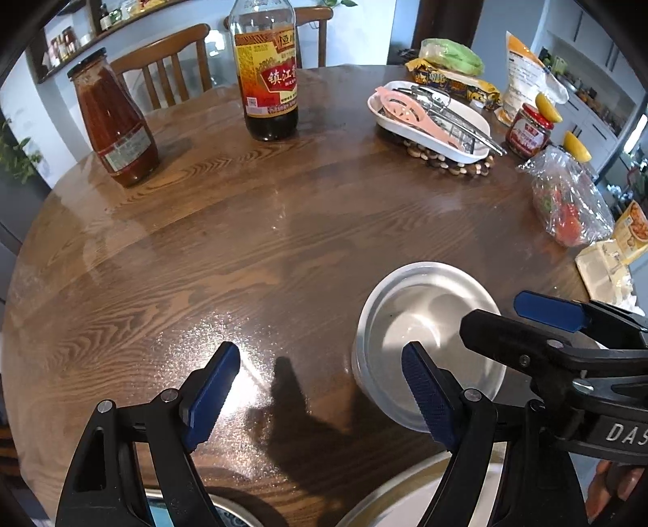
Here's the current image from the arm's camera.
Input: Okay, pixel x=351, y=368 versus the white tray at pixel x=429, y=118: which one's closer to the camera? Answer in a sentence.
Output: Pixel x=351, y=368 is the nearer one.
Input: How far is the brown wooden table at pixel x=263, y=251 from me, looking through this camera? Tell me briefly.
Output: Maybe 19.4 cm.
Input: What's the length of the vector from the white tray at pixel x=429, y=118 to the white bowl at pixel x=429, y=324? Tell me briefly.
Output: Just about 22.3 cm.
